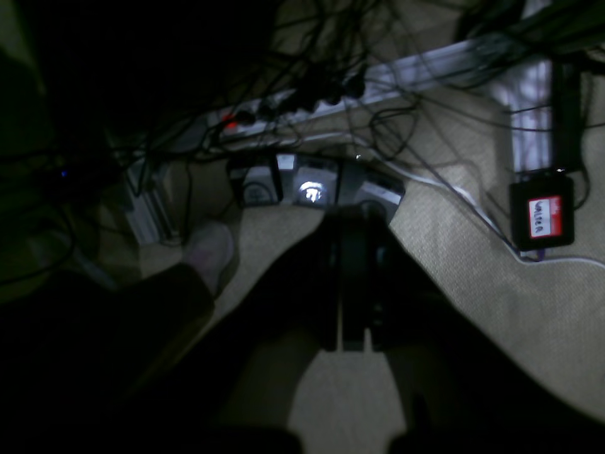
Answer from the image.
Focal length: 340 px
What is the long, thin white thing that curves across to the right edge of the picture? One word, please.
Cable
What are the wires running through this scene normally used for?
Carrying power or signals
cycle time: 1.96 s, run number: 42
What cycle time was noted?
1.96 s
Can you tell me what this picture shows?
It's a dim view of a cluttered surface with tangled wires, metal-looking bars, a dark device with rounded panels, and a small black box with a red-and-white label, with a large dark shape in the foreground.
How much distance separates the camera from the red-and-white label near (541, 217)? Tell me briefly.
Close to 55.5 centimetres.
